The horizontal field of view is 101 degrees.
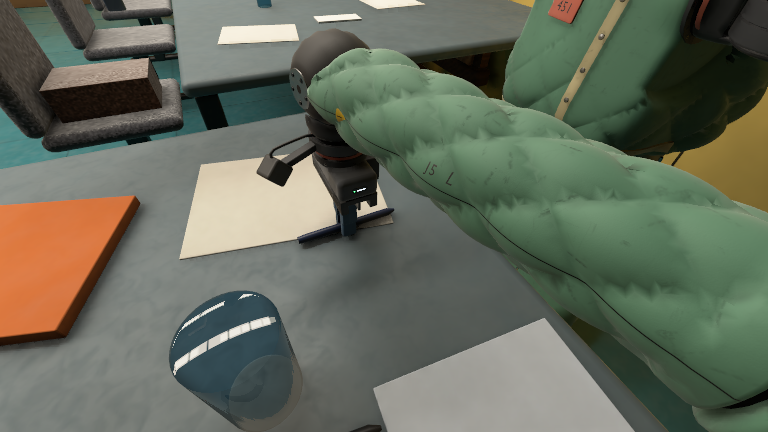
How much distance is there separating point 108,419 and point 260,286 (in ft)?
0.582

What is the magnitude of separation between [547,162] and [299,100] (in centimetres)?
23.9

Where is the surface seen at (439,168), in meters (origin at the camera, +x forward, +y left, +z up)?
(0.193, -0.034, 0.029)

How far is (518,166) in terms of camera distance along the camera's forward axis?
16.4cm

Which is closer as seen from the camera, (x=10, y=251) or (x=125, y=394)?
(x=125, y=394)

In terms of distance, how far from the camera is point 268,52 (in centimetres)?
100.0

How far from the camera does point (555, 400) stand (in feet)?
1.042

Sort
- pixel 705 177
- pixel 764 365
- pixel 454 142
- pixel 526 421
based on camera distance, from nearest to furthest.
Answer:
pixel 764 365 → pixel 454 142 → pixel 526 421 → pixel 705 177

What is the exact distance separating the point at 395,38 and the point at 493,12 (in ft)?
2.108

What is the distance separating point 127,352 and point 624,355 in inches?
53.59

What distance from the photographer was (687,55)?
0.506m

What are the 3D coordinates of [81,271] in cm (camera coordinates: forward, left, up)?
(38.9, 37.0, -6.8)

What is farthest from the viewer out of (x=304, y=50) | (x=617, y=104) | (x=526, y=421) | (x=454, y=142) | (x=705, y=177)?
(x=705, y=177)

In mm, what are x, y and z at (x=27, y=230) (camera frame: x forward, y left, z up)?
(432, 485, -20)

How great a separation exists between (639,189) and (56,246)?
60.8 cm

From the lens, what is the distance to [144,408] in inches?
11.96

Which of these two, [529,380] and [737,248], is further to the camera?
[529,380]

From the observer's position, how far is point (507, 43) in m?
1.197

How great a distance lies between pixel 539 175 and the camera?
0.160m

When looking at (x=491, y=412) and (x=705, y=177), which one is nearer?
(x=491, y=412)

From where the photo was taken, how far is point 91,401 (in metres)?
0.306

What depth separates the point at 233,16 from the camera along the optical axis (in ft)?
4.199

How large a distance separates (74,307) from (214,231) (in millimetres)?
167
